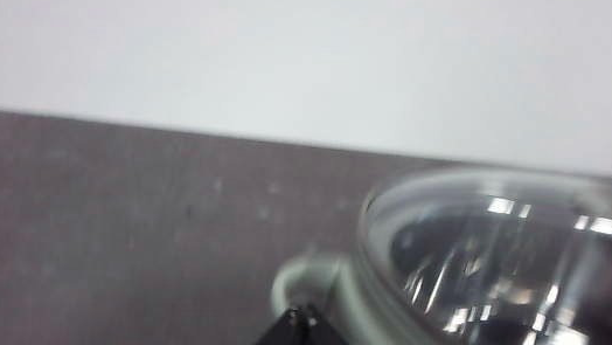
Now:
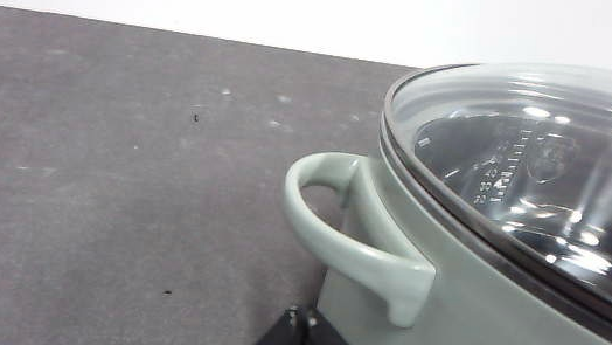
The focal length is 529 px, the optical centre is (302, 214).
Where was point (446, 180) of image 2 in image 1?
[420, 274]
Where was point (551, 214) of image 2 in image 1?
[525, 298]
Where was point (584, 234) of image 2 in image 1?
[558, 317]
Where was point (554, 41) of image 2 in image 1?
[524, 127]
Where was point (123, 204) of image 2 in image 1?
[118, 300]
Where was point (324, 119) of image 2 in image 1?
[310, 208]
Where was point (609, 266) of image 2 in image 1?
out of view
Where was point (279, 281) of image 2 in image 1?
out of view
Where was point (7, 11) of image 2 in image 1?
[10, 114]
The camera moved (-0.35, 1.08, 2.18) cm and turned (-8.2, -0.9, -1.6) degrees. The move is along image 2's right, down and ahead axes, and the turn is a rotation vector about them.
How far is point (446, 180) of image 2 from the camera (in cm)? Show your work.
In image 1: (420, 274)
Lens distortion: small
Corrected for the turn = (420, 274) rotated by (8.2, 0.9, 1.6) degrees = (427, 201)
Disparity in y = 201 − 180 = 21 px
Pixels from centre = 201 − 214 = -13 px
Depth = (focal length × move down − pixels from centre × move ahead) ÷ disparity = (529 × 1.08 − (-13) × 2.18) ÷ 21 = (571.32 − (-28.34)) ÷ 21 = 599.66 ÷ 21 = 28.6 cm
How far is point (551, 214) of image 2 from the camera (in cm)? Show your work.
In image 1: (525, 298)
Lens distortion: small
Corrected for the turn = (525, 298) rotated by (8.2, 0.9, 1.6) degrees = (530, 228)
Disparity in x = 530 − 551 = -21 px
Pixels from centre = 530 − 302 = 228 px
Depth = (focal length × move right − pixels from centre × move ahead) ÷ disparity = (529 × (-0.35) − 228 × 2.18) ÷ (-21) = (-185.15 − 497.04) ÷ (-21) = -682.19 ÷ (-21) = 32.5 cm
